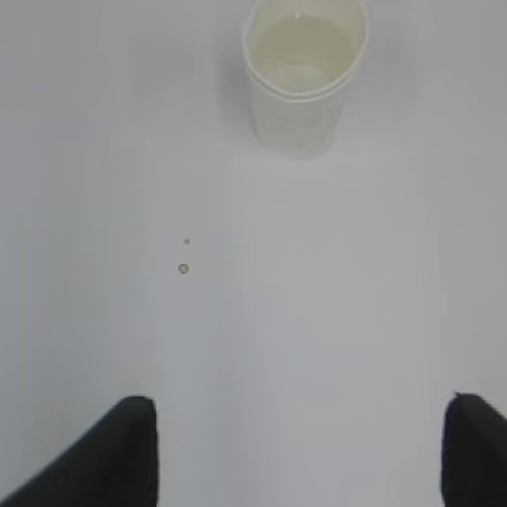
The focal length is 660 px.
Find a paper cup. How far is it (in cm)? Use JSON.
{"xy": [308, 23], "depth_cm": 39.6}
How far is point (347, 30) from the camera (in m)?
0.384
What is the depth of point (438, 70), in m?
0.460
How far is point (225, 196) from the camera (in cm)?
42.1
